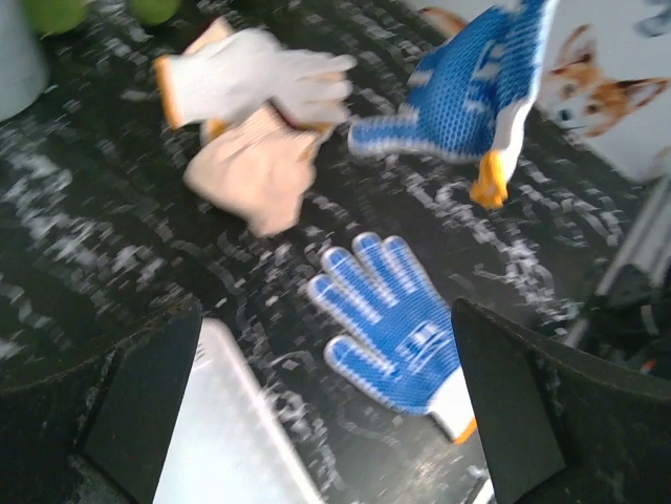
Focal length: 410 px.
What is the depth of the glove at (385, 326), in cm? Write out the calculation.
Physical size ≈ 18.9 cm
Opposite edges: (359, 235), (410, 413)
Apparent size = √((410 − 359)² + (413 − 235)²) = 185 px
Distance = focal length × physical size / apparent size = 410 × 18.9 / 185 = 41.9 cm
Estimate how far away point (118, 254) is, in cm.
39.5
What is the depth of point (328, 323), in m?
0.411
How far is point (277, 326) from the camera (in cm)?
39.9
